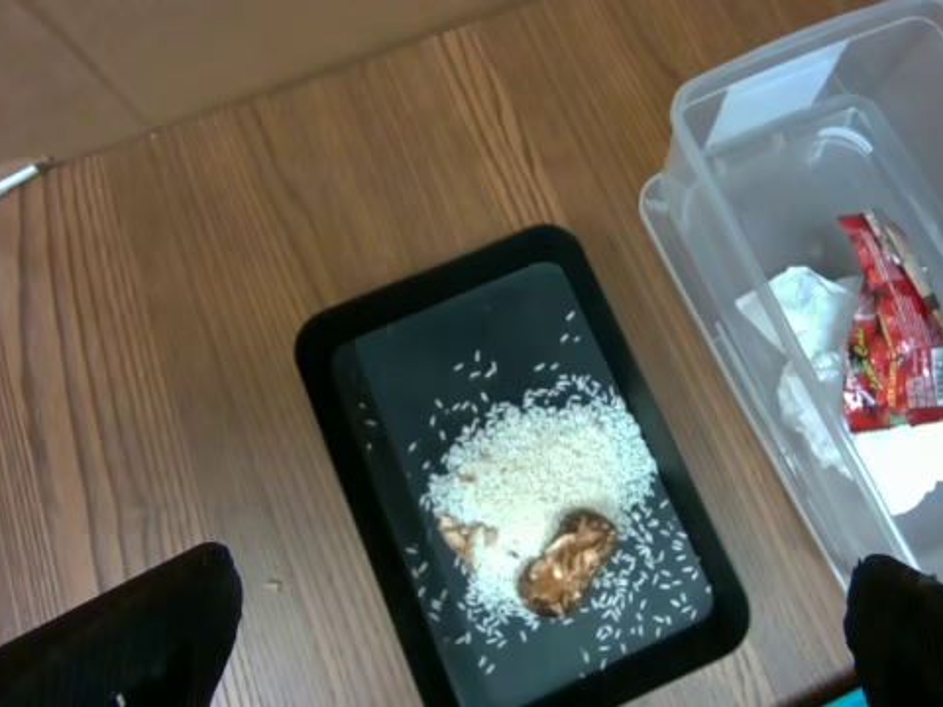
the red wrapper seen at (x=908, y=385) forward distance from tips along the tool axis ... 0.242 metres
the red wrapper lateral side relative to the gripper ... right
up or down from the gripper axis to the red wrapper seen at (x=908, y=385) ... down
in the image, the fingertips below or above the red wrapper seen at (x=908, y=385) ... below
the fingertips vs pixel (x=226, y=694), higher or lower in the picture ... higher
